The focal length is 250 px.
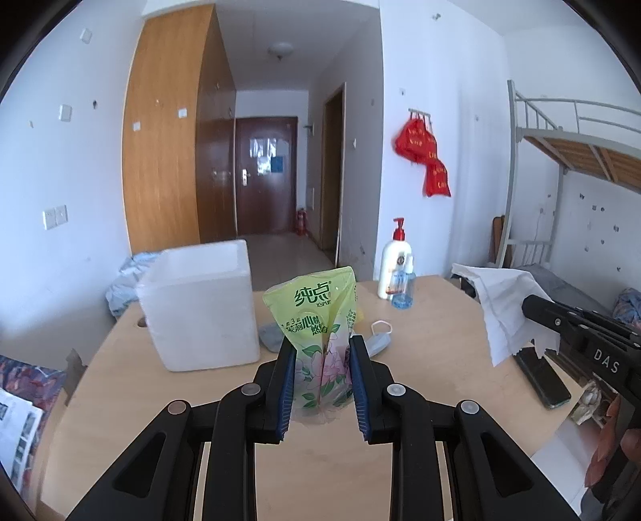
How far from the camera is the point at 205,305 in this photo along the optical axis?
311 millimetres

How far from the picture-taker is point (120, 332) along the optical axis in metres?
0.41

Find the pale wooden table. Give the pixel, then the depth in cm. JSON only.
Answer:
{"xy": [433, 345], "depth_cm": 42.4}

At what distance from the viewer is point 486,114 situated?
1.50 m

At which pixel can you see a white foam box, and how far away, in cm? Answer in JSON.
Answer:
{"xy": [200, 305], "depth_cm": 30.7}

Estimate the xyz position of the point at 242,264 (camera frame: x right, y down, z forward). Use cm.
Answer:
(-11.6, -2.1, 34.5)

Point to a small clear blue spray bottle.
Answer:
[408, 287]

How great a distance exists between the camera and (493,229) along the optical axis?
2004 millimetres

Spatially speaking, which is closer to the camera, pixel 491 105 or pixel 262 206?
pixel 491 105

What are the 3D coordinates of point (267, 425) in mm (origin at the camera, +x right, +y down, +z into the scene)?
(-17, 44, 64)

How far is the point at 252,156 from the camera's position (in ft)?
11.53

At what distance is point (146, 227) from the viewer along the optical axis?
138.3 centimetres

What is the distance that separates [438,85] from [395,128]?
0.65m

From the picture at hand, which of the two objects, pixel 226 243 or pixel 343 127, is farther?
pixel 343 127

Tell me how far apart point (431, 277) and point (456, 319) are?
0.24 metres

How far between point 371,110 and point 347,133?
0.51 m

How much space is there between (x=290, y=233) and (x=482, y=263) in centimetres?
301.6

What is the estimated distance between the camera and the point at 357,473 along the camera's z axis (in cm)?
21.1

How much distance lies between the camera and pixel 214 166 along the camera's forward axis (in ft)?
6.57
